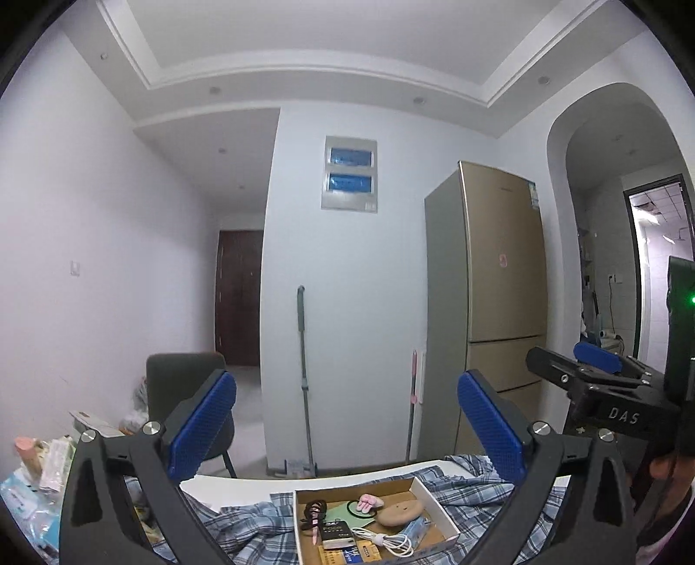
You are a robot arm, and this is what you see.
pixel (203,161) z distance from camera: 2.2 m
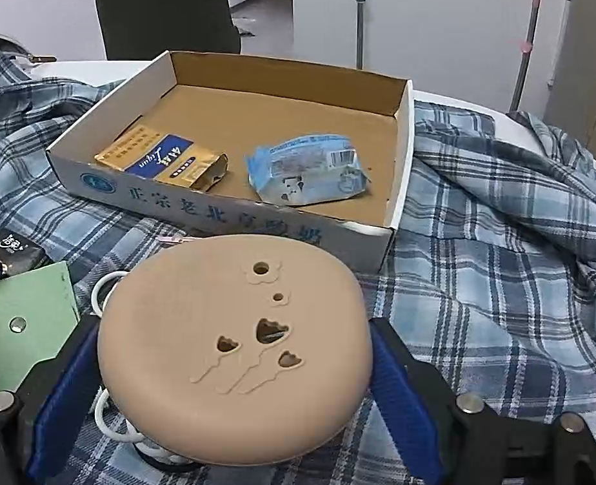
pixel (225,15) z distance from camera: 1.0 m
